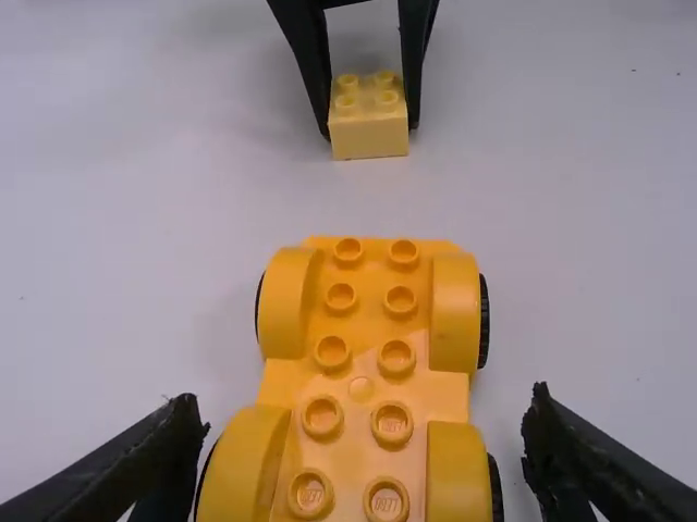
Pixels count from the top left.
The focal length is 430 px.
camera range gap the spot at pixel column 648, row 214 over the spot at pixel column 439, row 361: 51mm
d(the spot at pixel column 439, row 361, the spot at pixel column 543, row 339): 45mm
the spot at pixel column 612, row 222 behind the spot at pixel column 543, row 339 (depth): 25mm
camera range to the spot at pixel column 248, row 240: 162mm
the spot at pixel column 325, row 85 z distance from camera: 174mm
Distance (the spot at pixel column 612, row 222, the spot at pixel column 648, row 214): 14mm
